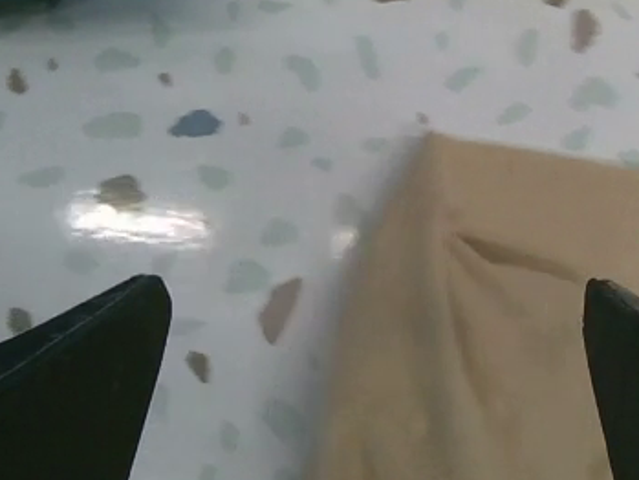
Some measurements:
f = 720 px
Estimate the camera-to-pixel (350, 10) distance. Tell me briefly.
In this image, the depth of pixel (350, 10) is roughly 291 mm.
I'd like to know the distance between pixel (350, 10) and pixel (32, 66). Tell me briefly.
The estimated distance from pixel (32, 66) to pixel (350, 10) is 126 mm.
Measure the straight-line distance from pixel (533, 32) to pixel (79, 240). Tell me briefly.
Taking depth into account, pixel (533, 32) and pixel (79, 240) are 203 mm apart.
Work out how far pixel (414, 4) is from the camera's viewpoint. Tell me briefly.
The distance from the camera to pixel (414, 4) is 292 mm.
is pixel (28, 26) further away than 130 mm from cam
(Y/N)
Y.
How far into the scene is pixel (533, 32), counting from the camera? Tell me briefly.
In this image, the depth of pixel (533, 32) is roughly 294 mm.
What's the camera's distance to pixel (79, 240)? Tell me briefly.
The range from the camera to pixel (79, 240) is 281 mm.
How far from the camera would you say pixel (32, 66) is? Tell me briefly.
The depth of pixel (32, 66) is 283 mm.
